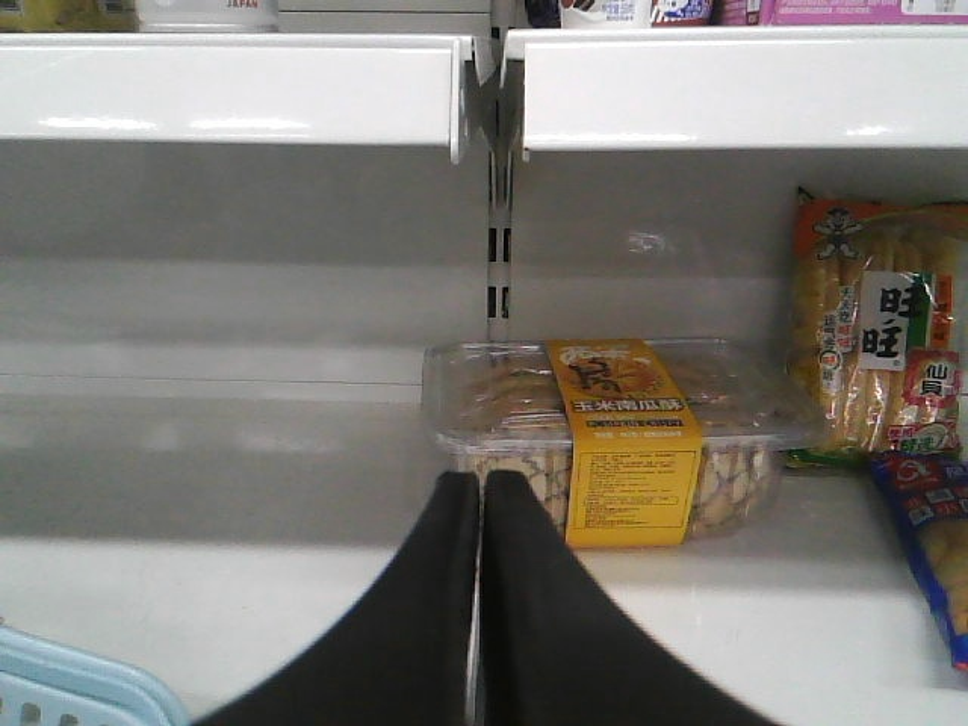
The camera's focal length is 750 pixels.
Operator: The basket at 55,684 — left of the gripper or not? Answer in JSON.
Robot: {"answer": true}
Operator: Measure how far the basket at 55,684 sits above or below the gripper's centerline in the wrist view. [cm] Round it. Answer in JSON. Count down as positive.
Robot: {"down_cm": 17}
Operator: How far ahead of your fingertips is the basket at 55,684, counting only the way the gripper faces? [cm] Round it. Answer in JSON.
Robot: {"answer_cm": 14}
